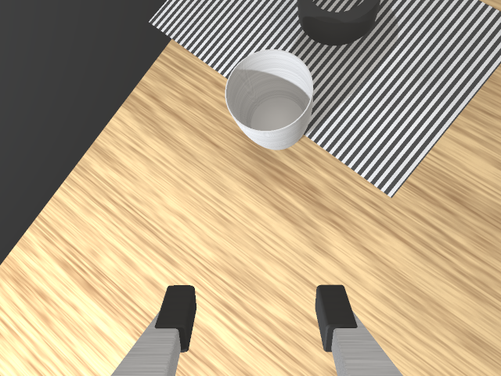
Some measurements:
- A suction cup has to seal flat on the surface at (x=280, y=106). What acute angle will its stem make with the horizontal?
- 90°
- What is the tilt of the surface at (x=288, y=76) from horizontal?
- 85°
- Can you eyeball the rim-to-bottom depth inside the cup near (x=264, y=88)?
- 95 mm
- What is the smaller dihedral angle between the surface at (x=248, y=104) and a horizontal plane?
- 80°
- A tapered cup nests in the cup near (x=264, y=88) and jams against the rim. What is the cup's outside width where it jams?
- 91 mm
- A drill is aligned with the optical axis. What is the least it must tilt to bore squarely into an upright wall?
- 75°
